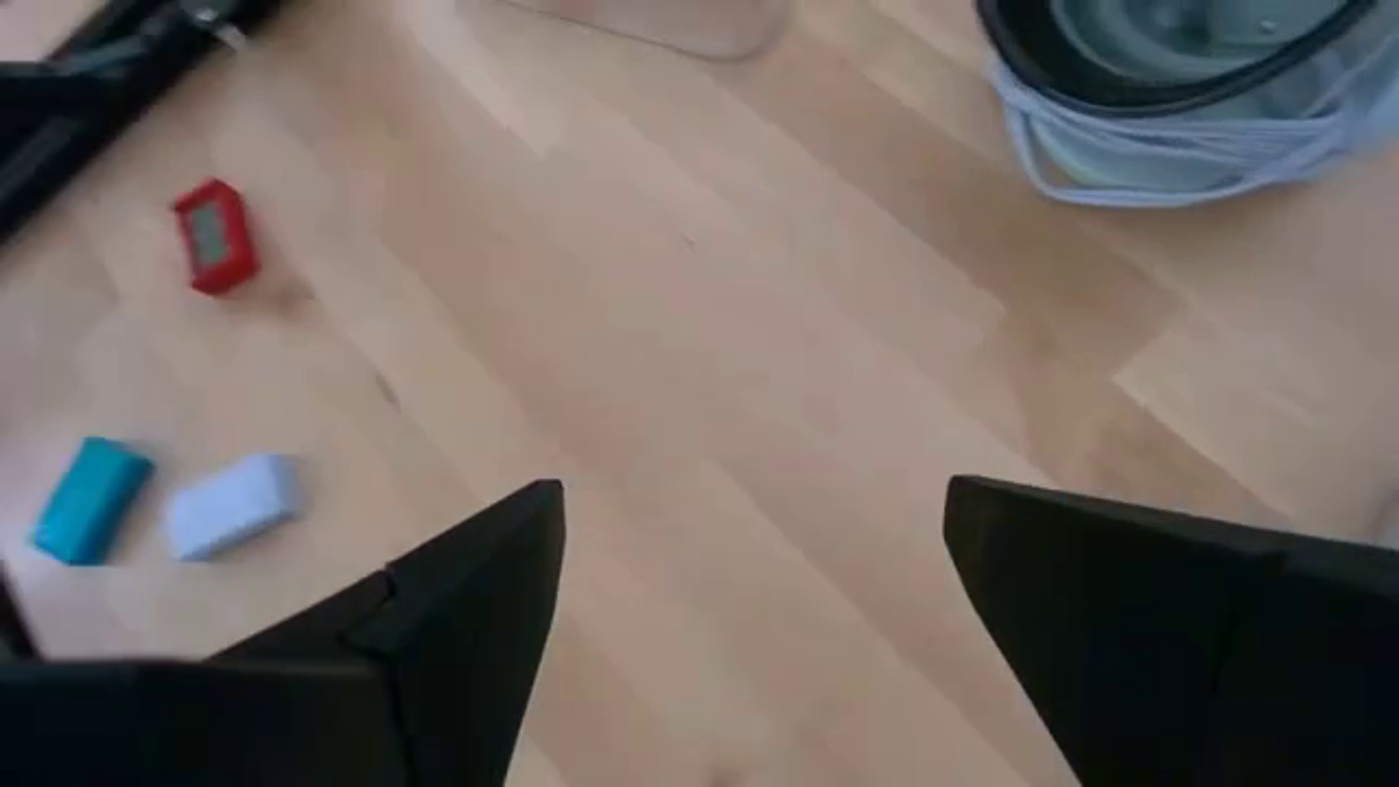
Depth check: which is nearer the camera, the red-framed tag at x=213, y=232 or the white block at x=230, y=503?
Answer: The white block.
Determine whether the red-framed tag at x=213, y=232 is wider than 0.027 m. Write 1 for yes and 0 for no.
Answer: 1
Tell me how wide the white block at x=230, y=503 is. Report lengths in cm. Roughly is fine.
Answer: 4 cm.
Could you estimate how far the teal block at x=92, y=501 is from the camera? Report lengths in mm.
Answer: 372 mm.
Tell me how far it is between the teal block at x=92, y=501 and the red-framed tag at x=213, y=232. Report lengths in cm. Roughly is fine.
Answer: 16 cm.
